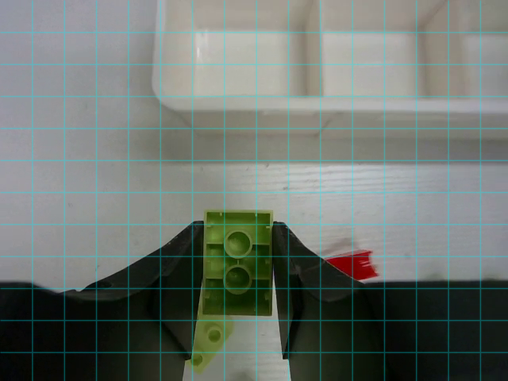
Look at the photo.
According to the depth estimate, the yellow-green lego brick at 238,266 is 0.134 meters from the camera.
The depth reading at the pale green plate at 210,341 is 0.176 meters.
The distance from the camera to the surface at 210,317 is 0.178 meters.
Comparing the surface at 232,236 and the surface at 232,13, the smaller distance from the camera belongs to the surface at 232,236.
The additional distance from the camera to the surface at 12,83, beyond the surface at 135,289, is 0.144 meters.
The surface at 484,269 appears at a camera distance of 0.208 meters.
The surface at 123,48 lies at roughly 0.220 meters from the camera.
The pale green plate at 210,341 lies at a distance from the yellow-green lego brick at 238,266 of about 0.070 meters.
